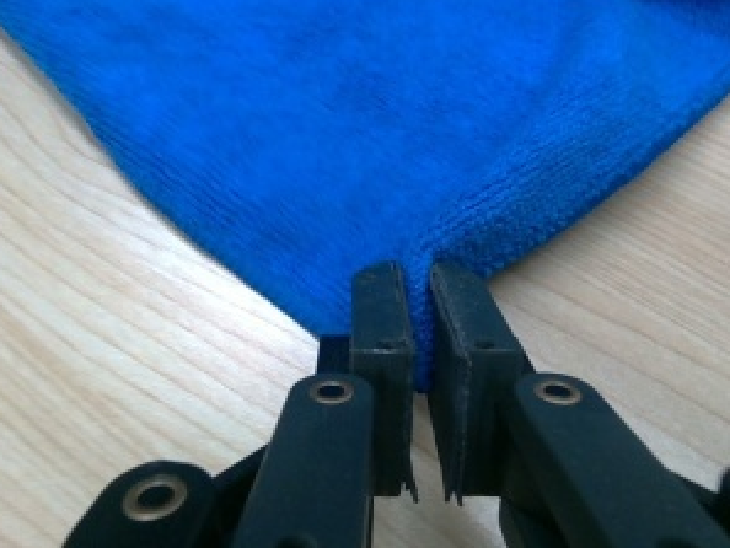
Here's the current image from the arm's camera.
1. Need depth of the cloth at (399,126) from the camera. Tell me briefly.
Somewhere near 146 mm.
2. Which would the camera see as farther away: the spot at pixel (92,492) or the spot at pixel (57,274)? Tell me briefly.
the spot at pixel (57,274)
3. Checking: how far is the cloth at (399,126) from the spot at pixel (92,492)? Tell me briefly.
About 114 mm apart.
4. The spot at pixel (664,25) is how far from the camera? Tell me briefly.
Close to 162 mm.
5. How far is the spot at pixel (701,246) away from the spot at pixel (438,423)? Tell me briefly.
Roughly 86 mm.
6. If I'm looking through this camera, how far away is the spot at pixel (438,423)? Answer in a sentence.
It's roughly 88 mm from the lens.
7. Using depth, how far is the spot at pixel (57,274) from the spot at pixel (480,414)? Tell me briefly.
Straight line: 113 mm.
